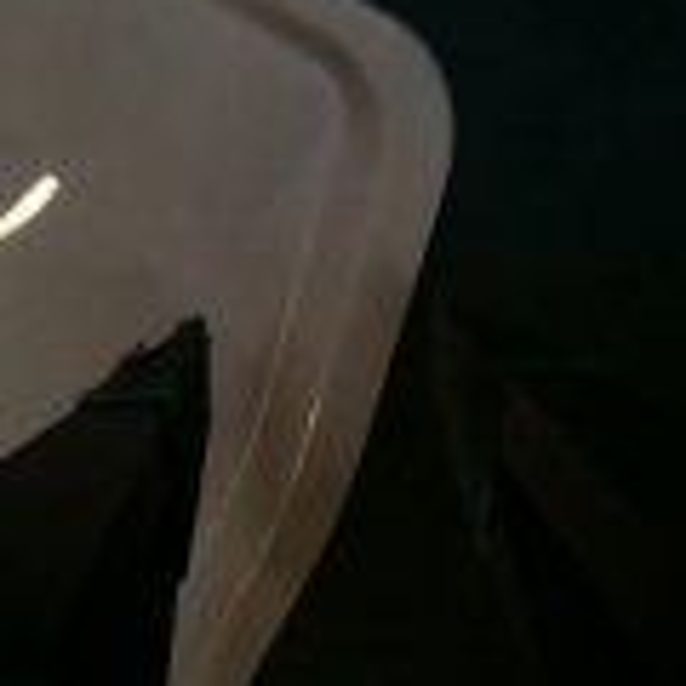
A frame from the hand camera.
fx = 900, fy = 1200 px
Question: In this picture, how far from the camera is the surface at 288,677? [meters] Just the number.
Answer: 0.22

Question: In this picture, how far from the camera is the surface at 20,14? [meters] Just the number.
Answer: 0.16

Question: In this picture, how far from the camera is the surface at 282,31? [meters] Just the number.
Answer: 0.17

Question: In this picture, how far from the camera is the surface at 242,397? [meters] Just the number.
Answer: 0.19

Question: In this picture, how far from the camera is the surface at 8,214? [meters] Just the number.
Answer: 0.17

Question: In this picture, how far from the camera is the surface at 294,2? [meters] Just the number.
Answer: 0.16

